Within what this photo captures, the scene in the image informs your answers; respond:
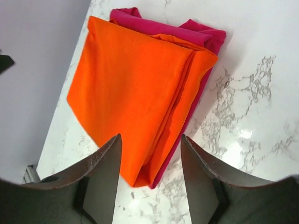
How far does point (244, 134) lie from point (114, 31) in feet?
0.77

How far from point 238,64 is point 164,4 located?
0.552ft

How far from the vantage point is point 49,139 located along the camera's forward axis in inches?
21.95

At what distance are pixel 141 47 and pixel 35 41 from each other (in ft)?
1.18

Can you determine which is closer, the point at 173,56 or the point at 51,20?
the point at 173,56

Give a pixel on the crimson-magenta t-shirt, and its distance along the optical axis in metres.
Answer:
(195, 33), 0.242 metres

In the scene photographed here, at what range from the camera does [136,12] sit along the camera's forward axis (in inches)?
14.33

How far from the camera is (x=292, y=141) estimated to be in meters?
0.20

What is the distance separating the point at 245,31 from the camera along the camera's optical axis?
0.23 meters

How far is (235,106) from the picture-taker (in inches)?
9.25

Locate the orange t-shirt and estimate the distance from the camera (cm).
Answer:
(134, 92), 27.4 cm

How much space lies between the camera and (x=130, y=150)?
0.27 meters

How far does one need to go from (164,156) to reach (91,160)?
0.575 ft

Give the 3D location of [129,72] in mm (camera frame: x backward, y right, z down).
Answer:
(-285, -28, -56)

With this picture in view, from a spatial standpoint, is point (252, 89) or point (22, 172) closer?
point (252, 89)

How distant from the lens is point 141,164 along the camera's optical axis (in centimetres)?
25.4

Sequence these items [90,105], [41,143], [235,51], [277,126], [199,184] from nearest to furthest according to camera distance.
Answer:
[199,184] < [277,126] < [235,51] < [90,105] < [41,143]

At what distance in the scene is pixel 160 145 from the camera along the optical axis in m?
0.26

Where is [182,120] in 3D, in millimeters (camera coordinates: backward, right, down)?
(-242, 40, 11)
